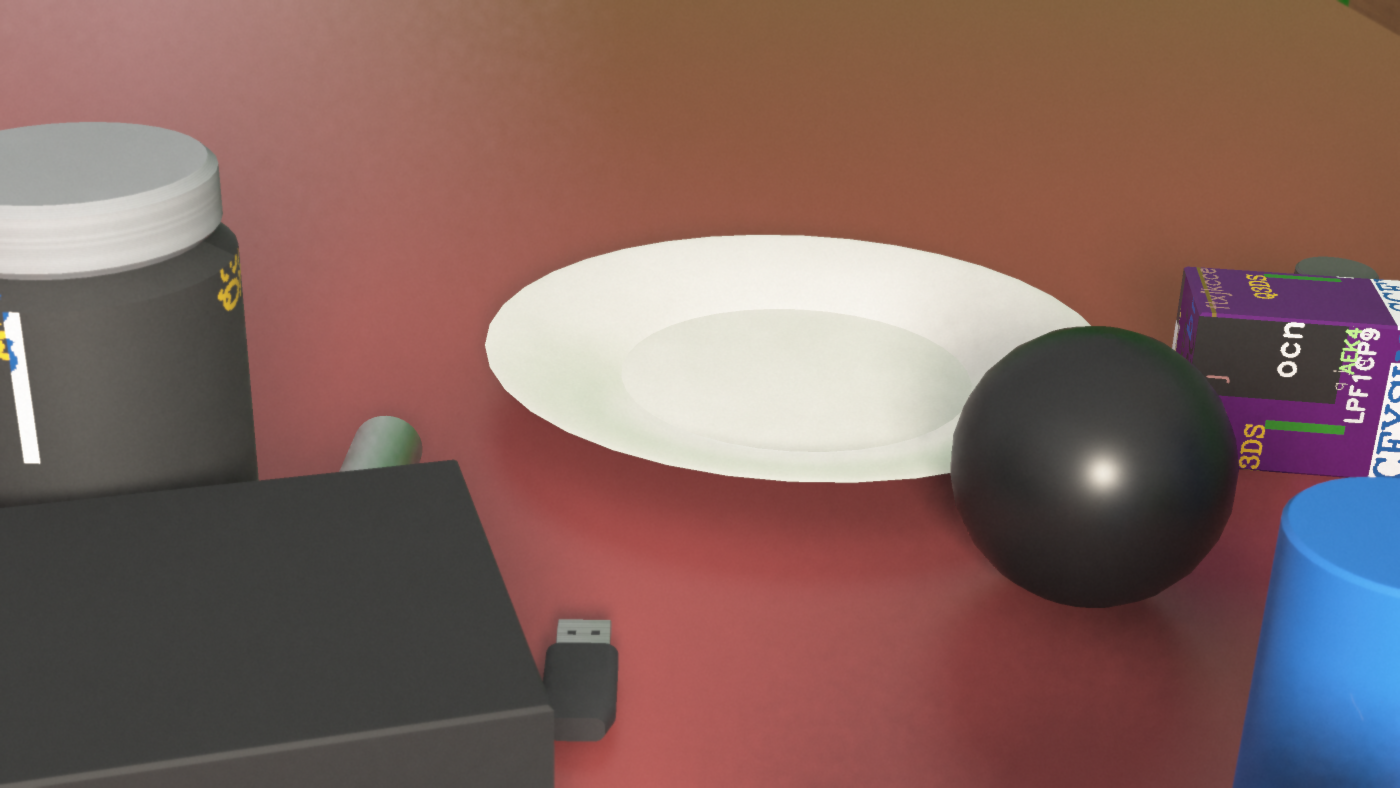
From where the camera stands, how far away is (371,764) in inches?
11.24

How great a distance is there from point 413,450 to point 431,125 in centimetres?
34.3

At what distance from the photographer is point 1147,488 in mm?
392

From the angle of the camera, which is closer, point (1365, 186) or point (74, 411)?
point (74, 411)

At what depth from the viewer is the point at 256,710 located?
0.945 ft

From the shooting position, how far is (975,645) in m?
0.414

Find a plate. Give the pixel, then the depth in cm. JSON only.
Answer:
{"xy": [766, 353], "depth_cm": 55.4}

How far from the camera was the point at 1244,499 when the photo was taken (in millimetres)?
483

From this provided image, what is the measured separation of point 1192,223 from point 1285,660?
1.393 feet

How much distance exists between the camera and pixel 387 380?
0.539 m

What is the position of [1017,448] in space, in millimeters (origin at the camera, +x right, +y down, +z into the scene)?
(70, 12, 401)

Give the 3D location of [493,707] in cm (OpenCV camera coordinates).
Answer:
(-3.3, 5.0, 29.0)

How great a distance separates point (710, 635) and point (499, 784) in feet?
0.413

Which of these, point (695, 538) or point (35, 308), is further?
point (695, 538)

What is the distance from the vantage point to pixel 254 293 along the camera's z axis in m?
0.600

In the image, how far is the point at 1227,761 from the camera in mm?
376

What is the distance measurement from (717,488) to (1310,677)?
21.7 cm
